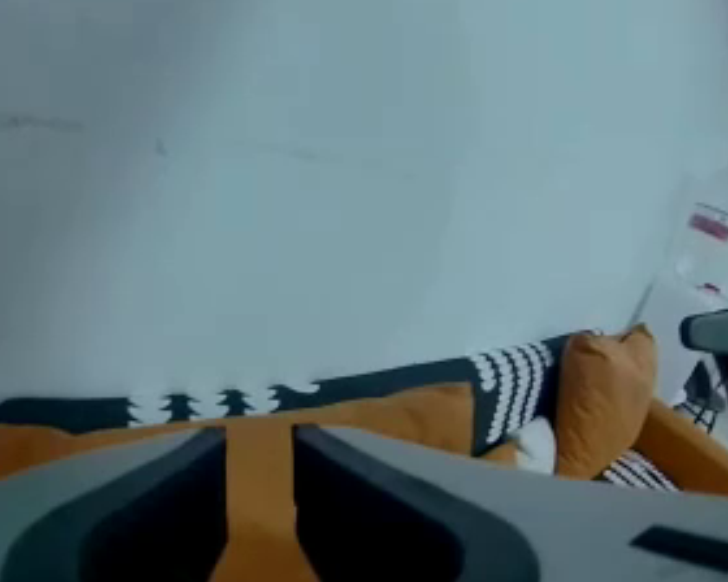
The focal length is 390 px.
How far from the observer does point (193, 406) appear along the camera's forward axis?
420 millimetres

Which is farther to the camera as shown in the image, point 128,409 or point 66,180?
point 128,409

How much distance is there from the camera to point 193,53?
26.9 cm

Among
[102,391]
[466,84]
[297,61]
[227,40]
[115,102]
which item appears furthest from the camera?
[466,84]

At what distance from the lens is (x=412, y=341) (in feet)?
2.14

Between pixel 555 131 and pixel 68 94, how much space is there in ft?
2.34

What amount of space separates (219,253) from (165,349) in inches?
4.95

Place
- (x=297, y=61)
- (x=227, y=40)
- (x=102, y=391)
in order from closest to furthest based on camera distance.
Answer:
1. (x=227, y=40)
2. (x=297, y=61)
3. (x=102, y=391)

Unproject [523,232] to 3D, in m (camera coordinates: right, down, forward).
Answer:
(0.292, -0.100, 0.717)

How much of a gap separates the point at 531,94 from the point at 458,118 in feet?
0.57

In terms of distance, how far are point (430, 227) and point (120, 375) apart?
0.43 m

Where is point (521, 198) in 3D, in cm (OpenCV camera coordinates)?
(27.1, -14.9, 66.3)

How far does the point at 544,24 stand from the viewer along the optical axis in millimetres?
519

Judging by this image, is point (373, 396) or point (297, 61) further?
point (373, 396)

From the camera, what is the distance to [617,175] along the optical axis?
899 millimetres

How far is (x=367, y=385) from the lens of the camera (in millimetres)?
599

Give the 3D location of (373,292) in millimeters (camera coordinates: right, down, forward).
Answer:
(13, 2, 542)

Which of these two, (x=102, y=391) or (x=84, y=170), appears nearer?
(x=84, y=170)

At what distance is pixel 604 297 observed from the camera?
3.948ft

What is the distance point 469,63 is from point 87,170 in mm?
462

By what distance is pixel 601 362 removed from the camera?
0.87 m

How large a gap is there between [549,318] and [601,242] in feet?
0.80

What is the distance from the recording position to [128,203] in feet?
0.97
